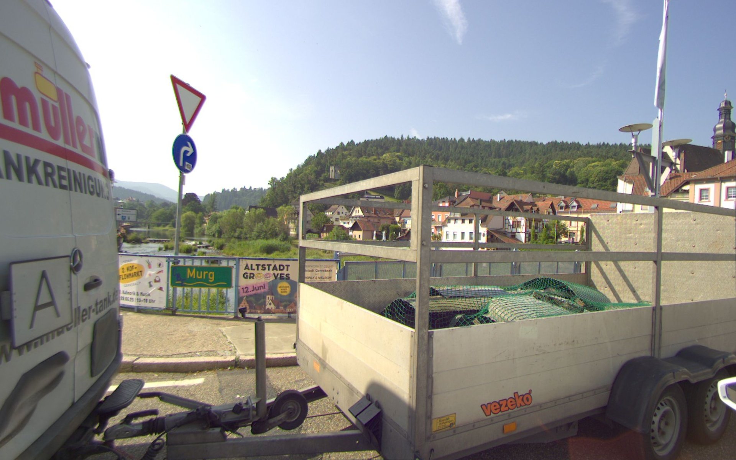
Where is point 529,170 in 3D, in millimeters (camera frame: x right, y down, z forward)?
(882, -334, 2100)

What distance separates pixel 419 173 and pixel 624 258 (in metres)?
4.51

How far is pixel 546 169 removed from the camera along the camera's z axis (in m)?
2.15

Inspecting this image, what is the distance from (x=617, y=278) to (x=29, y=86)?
587 centimetres

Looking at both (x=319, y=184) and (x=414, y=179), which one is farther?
(x=319, y=184)

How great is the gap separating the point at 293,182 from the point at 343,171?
101cm

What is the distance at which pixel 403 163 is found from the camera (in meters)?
1.63

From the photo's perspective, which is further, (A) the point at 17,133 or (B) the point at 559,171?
(B) the point at 559,171

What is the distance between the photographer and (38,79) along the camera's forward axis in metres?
1.80

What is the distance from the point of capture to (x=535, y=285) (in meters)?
3.53

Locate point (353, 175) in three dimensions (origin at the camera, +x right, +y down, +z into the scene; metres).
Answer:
(-0.11, -0.33, 2.26)

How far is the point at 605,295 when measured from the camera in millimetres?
4418

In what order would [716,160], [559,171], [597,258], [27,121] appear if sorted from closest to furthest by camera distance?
[27,121], [559,171], [597,258], [716,160]

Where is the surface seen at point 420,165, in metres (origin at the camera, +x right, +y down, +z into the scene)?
(0.21, -0.28, 1.61)

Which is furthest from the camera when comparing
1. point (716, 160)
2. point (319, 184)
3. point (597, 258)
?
point (716, 160)

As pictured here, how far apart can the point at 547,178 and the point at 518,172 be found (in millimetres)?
244

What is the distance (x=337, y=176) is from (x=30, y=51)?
1.60 metres

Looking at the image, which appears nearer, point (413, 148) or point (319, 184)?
point (413, 148)

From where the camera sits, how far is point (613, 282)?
195 inches

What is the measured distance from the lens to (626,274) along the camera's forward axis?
15.9 ft

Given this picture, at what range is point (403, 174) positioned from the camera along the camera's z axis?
1.81m

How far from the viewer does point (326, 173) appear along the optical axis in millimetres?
2636

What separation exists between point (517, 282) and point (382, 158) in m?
2.43
